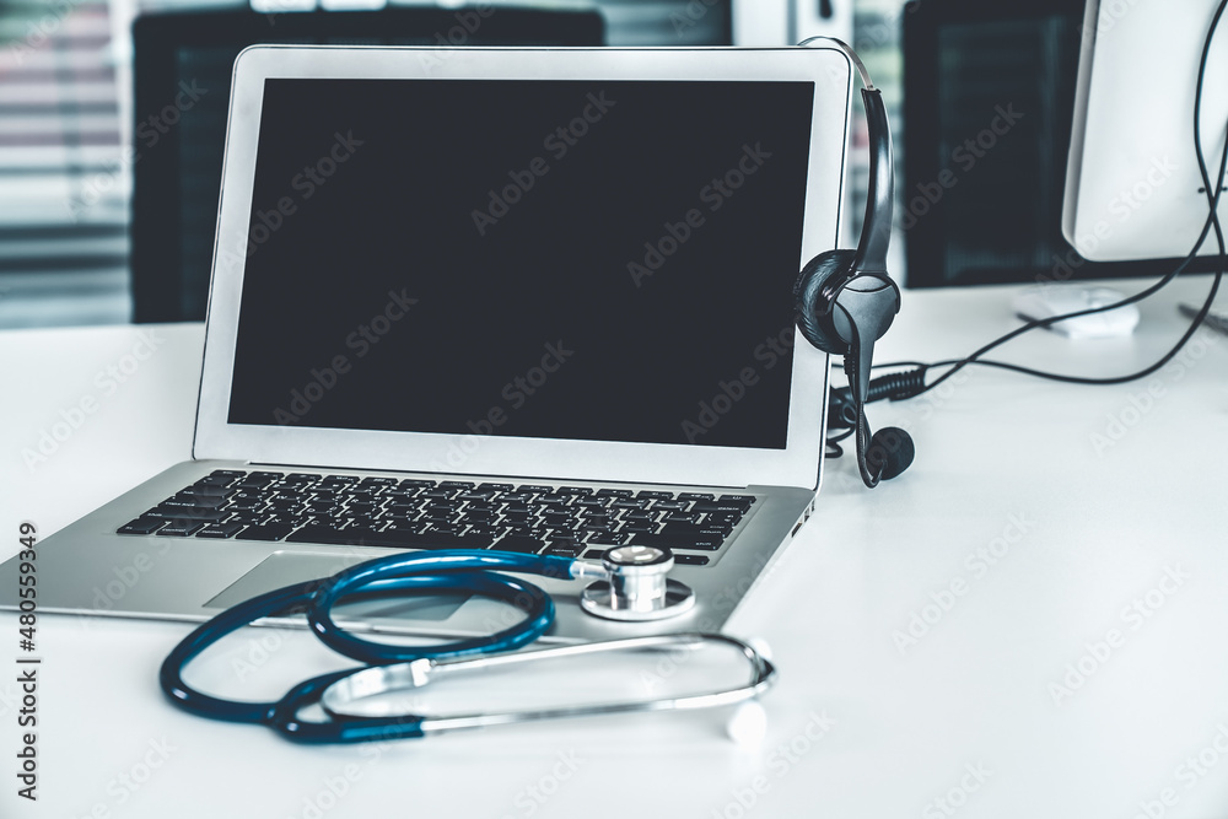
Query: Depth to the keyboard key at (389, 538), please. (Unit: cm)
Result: about 85.8 cm
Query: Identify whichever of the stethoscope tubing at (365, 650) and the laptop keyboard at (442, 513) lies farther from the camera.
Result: the laptop keyboard
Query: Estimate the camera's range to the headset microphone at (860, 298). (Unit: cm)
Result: about 91.0 cm
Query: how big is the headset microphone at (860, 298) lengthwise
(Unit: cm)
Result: about 21.2 cm
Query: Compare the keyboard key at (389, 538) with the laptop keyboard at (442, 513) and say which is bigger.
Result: the laptop keyboard
